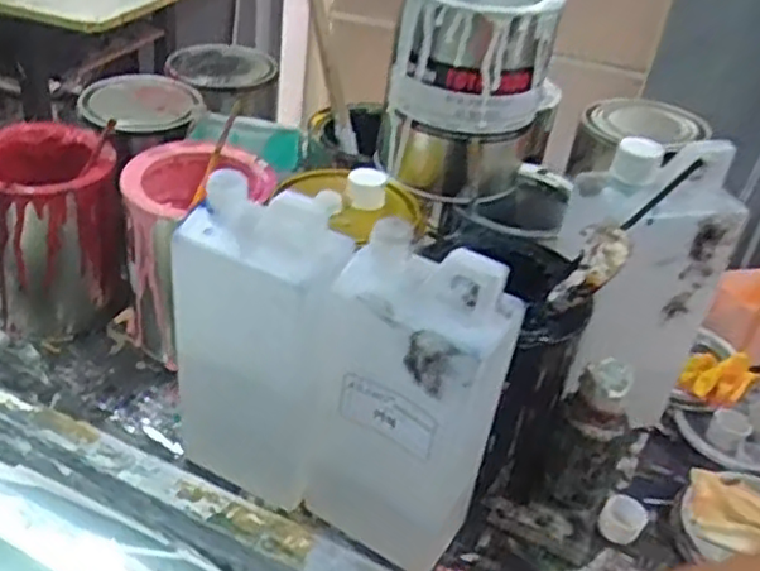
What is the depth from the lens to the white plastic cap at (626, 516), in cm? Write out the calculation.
Edges: (634, 498), (611, 542)
Actual span across the view ≈ 3.4 cm
Apparent span = √((634 - 611)² + (542 - 498)²) = 50 px
Focal length ≈ 840 px
Distance from the camera = focal length · actual span / apparent span = 840 · 3.4 / 50 = 57.1 cm
